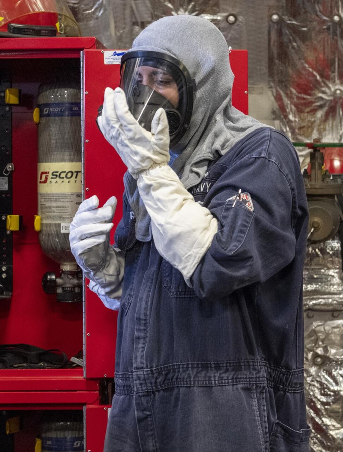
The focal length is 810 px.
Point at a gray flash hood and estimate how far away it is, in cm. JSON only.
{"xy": [207, 102], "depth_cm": 177.9}
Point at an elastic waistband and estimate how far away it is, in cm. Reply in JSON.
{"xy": [209, 377], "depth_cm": 162.8}
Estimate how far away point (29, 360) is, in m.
2.43
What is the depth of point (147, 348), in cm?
166.3
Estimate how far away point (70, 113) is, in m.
2.44
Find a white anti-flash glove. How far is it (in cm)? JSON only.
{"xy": [175, 219], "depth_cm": 154.3}
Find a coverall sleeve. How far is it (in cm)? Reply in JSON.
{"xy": [248, 228], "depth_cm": 152.8}
